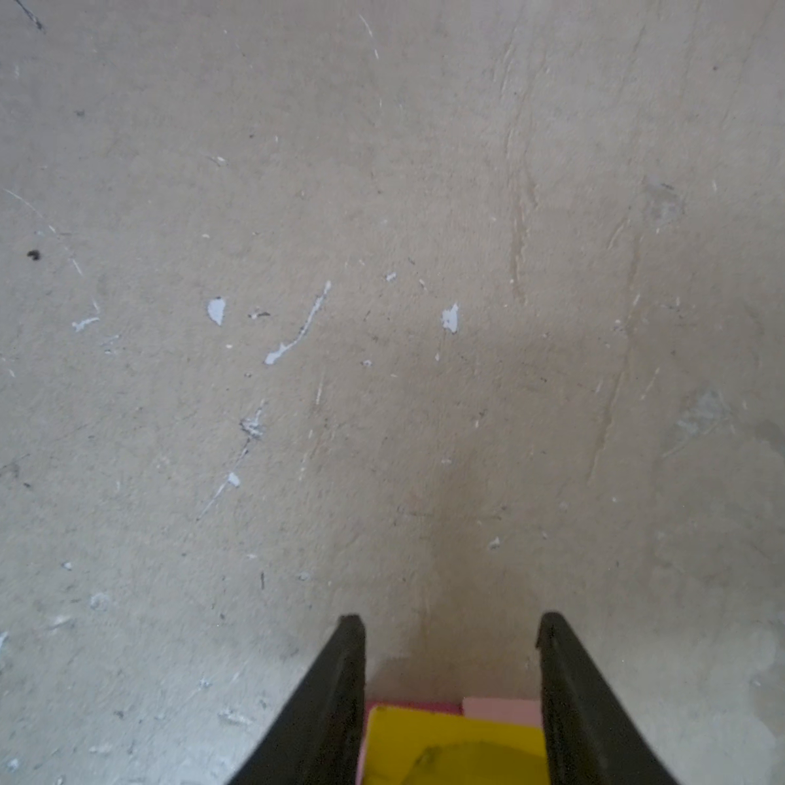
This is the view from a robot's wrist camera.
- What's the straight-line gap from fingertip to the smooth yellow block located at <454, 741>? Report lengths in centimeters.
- approx. 1.9 cm
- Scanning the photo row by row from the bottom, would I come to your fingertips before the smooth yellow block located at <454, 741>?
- no
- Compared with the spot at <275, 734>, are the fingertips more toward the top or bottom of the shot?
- top
